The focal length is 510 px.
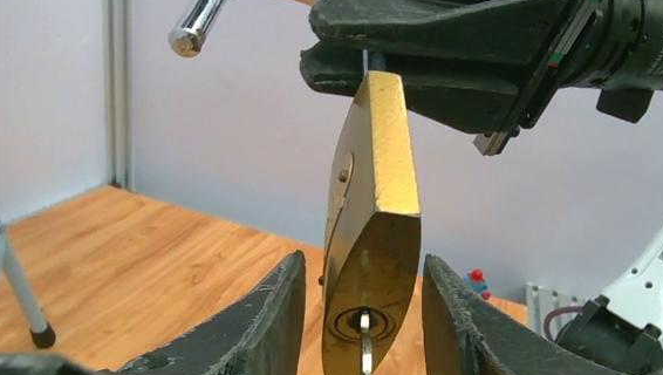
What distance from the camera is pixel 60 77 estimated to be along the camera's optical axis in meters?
0.782

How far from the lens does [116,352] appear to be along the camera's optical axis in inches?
20.43

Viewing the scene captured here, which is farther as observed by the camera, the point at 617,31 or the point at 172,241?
the point at 172,241

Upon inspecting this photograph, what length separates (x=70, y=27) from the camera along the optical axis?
0.781 meters

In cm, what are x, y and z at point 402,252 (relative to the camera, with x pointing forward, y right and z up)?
(9.5, 1.4, -1.2)

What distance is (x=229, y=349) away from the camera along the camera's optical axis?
0.266 feet

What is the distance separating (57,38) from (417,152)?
1.796 feet

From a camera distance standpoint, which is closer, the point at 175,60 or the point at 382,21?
the point at 382,21

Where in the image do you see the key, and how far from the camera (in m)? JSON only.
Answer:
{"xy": [366, 346], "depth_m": 0.106}

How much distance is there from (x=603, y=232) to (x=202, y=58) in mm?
669

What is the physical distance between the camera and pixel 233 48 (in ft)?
2.649

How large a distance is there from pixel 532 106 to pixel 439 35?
0.058 meters

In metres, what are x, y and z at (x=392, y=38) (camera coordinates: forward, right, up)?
(0.143, 0.018, 0.042)

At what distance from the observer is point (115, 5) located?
83.3cm

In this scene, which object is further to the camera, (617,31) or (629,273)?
(629,273)

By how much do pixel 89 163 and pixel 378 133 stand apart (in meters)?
0.875

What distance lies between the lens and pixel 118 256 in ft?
2.249

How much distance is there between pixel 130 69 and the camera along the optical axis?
881 mm
